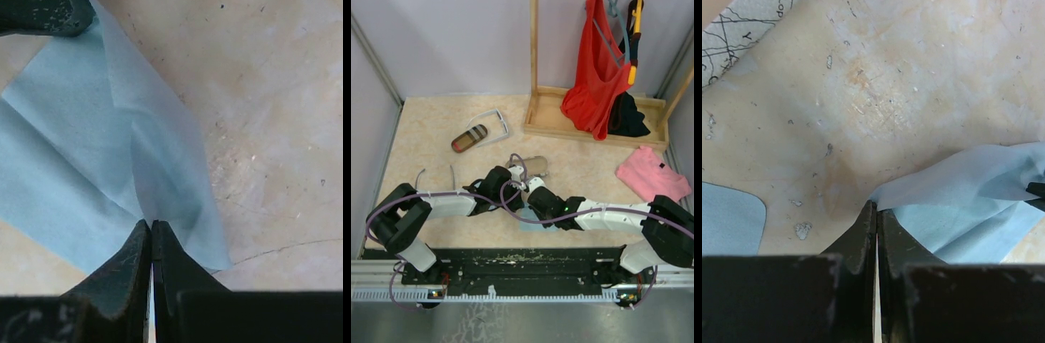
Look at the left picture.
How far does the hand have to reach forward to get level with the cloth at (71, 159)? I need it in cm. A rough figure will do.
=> 3 cm.
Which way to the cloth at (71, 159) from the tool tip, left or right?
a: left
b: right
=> a
